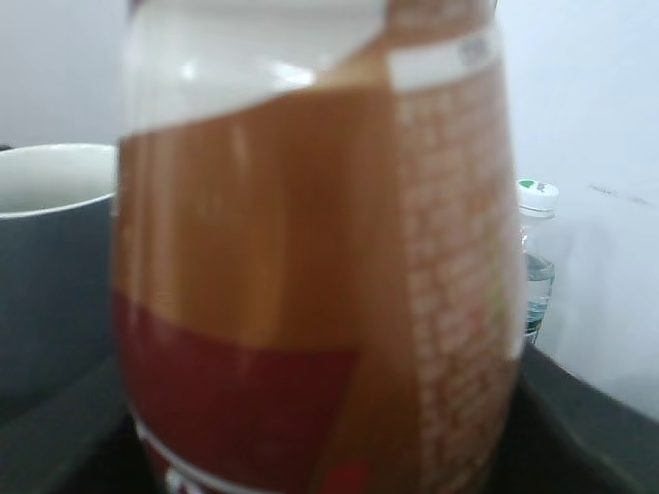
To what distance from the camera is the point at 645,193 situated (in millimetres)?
427

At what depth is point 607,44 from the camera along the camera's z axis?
16.66 inches

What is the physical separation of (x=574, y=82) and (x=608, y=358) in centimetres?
25.6

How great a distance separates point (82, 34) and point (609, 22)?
1.929 feet

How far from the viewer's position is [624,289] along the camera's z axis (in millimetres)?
457

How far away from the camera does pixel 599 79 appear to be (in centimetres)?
43.4

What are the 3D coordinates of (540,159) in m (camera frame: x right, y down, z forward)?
(0.201, -0.067, 0.490)

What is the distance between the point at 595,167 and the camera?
17.82 inches

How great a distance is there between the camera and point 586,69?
439mm

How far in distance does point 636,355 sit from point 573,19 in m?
0.303

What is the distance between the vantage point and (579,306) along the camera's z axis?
0.492 m

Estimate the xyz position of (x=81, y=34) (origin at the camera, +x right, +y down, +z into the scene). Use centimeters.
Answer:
(-31.3, -24.3, 63.9)

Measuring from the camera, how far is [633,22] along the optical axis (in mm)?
405

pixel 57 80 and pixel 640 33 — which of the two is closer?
pixel 640 33

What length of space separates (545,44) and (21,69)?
0.615 m

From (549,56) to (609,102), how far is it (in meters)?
0.068

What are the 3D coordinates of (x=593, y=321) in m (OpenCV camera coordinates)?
(0.248, 0.089, 0.483)

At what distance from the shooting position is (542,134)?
48.3cm

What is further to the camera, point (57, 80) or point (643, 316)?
point (57, 80)
